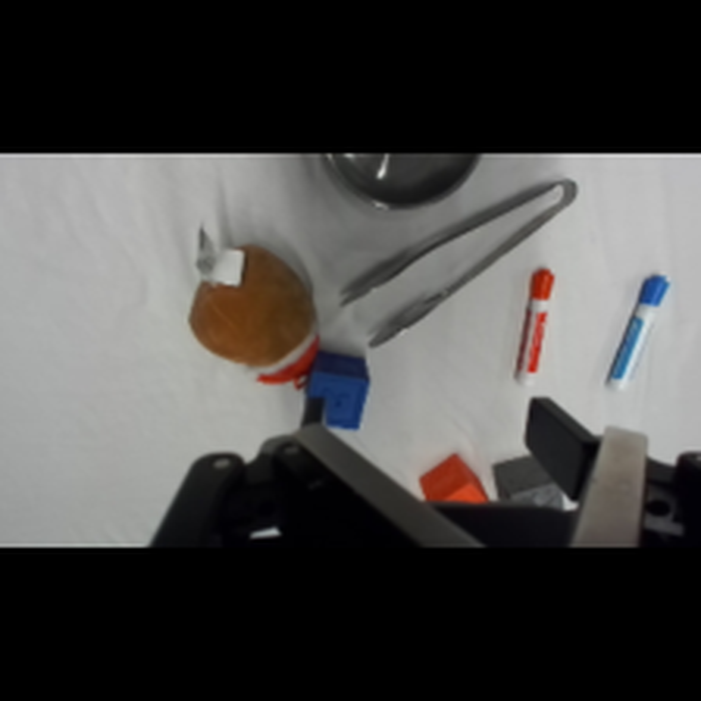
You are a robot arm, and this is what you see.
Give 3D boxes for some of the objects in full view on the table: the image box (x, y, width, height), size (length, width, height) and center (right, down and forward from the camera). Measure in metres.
- blue cube: [307, 354, 62, 78]; [0.067, 0.058, 0.046]; [-0.013, 0.039, 0.388] m
- red marker: [516, 269, 38, 116]; [0.120, 0.021, 0.016]; [0.188, -0.023, 0.392] m

